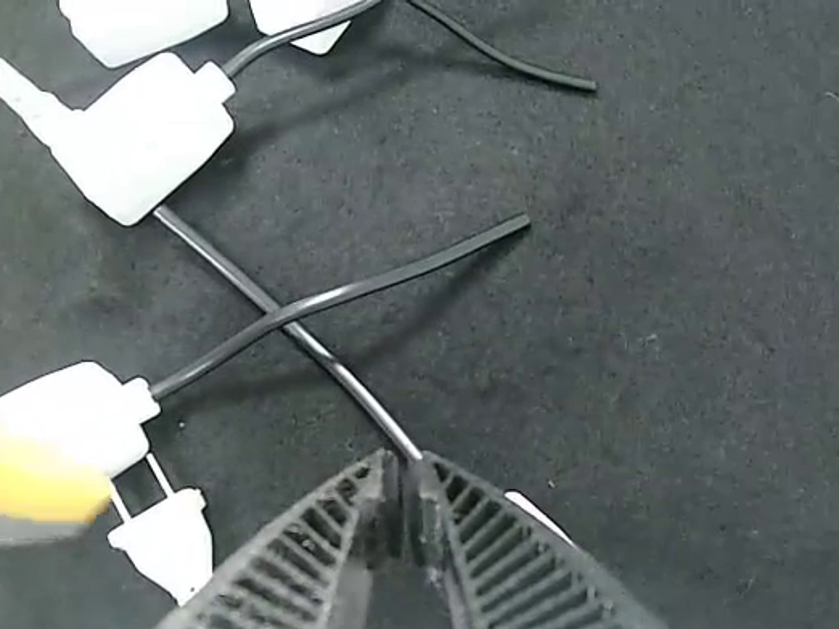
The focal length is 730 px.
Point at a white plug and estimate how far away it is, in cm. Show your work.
Location: (127, 148)
Opposite edges: (52, 152), (162, 53)
Apparent size = sqrt((162 - 52)^2 + (152 - 53)^2) = 148 px
Physical size ≈ 4.6 cm
Depth = focal length * physical size / apparent size = 730 * 4.6 / 148 = 22.7 cm
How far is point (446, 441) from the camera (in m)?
0.210
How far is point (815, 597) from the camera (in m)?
0.196
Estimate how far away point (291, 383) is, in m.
0.216
